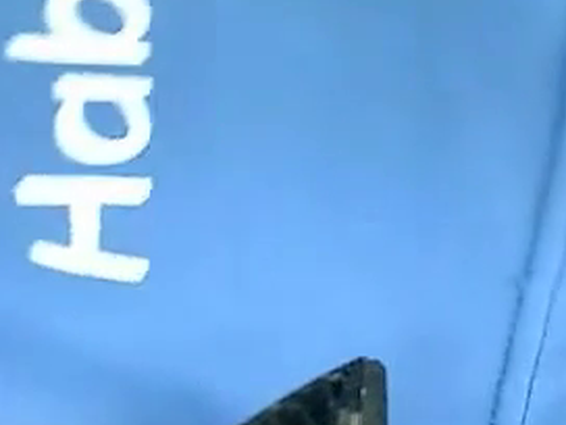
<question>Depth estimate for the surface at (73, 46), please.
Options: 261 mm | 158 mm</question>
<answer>158 mm</answer>
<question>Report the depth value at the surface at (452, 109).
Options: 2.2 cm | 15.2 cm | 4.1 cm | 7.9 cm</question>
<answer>15.2 cm</answer>
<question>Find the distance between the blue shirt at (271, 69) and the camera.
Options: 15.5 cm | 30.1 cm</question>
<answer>15.5 cm</answer>
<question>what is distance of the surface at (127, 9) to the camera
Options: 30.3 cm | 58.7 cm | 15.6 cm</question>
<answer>15.6 cm</answer>
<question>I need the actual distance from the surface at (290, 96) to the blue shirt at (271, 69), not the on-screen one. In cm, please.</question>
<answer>0.5 cm</answer>
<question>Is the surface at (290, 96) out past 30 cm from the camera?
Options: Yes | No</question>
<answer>No</answer>
